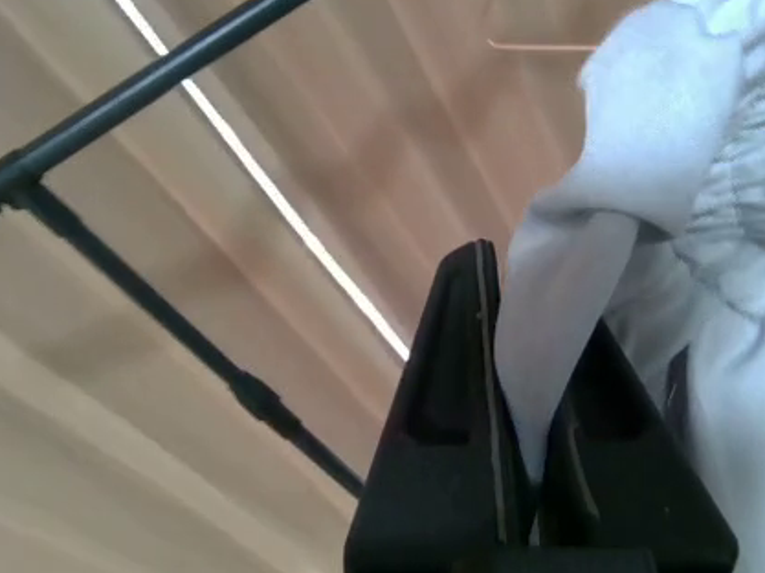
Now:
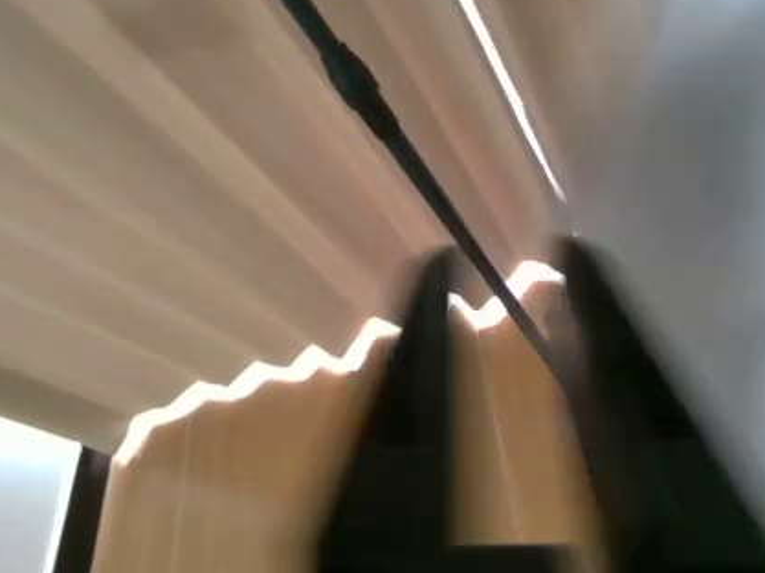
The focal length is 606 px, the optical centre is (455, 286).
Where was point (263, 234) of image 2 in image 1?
[184, 519]
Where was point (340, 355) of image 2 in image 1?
out of view
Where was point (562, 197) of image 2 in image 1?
hidden
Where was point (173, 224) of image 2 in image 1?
[89, 527]
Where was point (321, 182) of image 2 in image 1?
[240, 460]
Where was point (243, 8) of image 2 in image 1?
[160, 327]
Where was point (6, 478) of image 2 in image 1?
out of view
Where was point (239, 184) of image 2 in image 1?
[158, 476]
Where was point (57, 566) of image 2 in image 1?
out of view
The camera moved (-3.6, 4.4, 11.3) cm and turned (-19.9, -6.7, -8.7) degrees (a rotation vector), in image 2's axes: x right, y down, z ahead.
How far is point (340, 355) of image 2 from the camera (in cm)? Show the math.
Match in image 1: out of view, so can't triangulate
Estimated depth ≈ 141.3 cm
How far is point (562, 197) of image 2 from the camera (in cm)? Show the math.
Match in image 1: hidden, so can't triangulate
Estimated depth ≈ 104.8 cm
